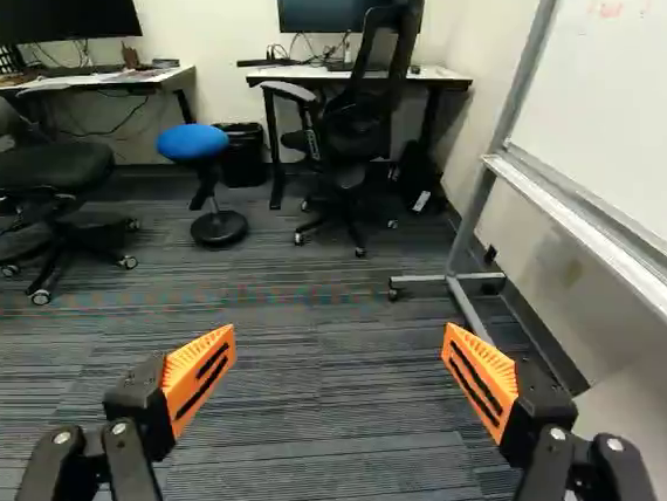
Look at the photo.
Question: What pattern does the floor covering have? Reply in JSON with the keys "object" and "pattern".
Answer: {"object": "carpet", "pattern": "thin stripes"}

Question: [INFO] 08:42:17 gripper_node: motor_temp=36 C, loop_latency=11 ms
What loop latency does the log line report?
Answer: 11 ms

Question: Can you see whether the black chair near x=356, y=128 or the black bin near x=245, y=158 is farther from the camera? Answer in a sentence.
Answer: Ranking the black chair near x=356, y=128 and the black bin near x=245, y=158 by depth, the farther comes out as the black bin.

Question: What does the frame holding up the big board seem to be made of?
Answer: Grey metal

Question: Judging by depth only, is point x=572, y=177 nearer to the viewer than the blue stool near x=193, y=143?
Answer: Yes

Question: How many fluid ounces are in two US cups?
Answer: There are 16 US fluid ounces in two US cups.

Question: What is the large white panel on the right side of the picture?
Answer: It is a whiteboard on a wheeled metal stand.

